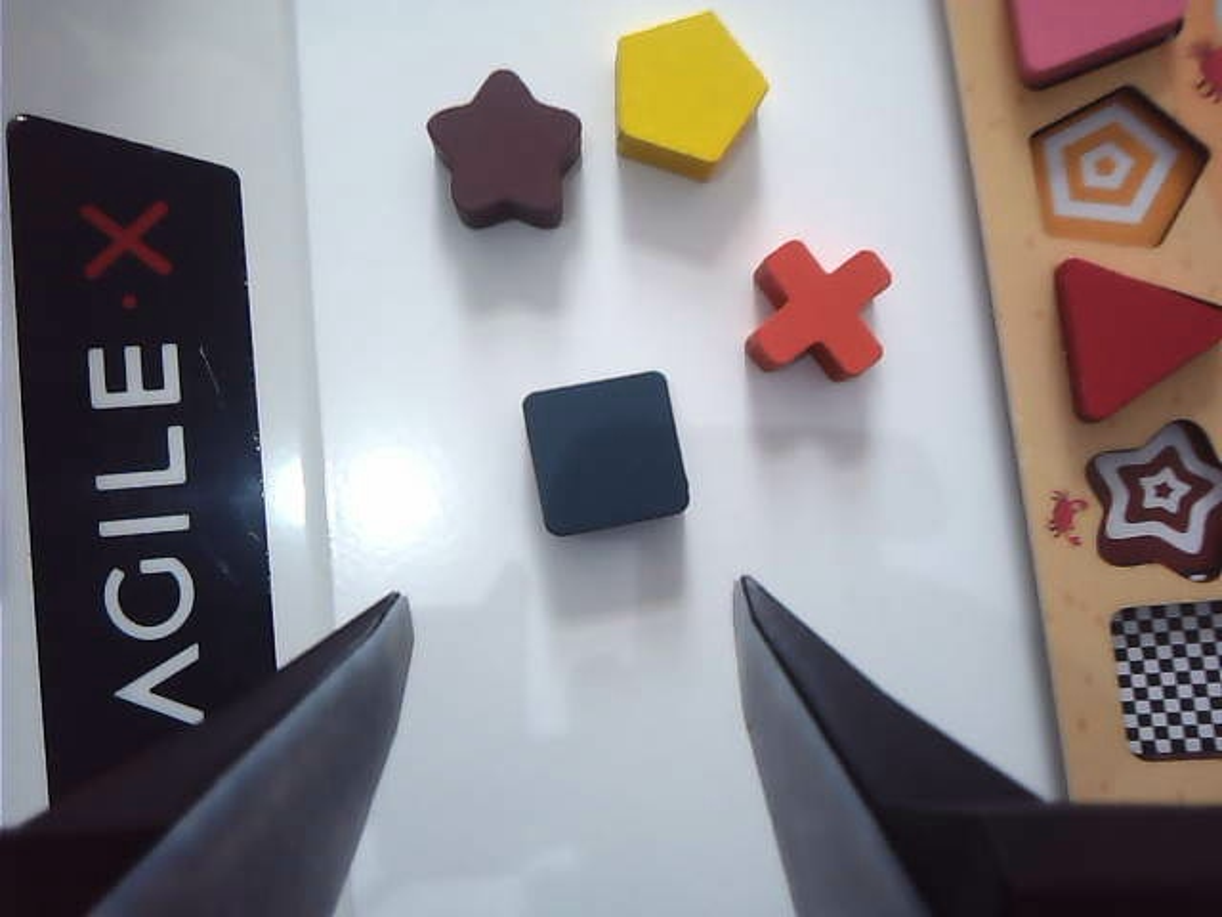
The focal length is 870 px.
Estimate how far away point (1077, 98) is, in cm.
20.7
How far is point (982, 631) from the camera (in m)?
0.21
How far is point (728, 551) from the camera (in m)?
0.21
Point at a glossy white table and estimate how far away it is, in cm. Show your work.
Position in the image: (478, 765)
Edge pixels: (327, 470), (1004, 433)
Apparent span = √((1004 − 327)² + (470 − 433)²) = 678 px
Physical span ≈ 16.3 cm
Distance from the camera = focal length × physical span / apparent span = 870 × 16.3 / 678 = 20.9 cm
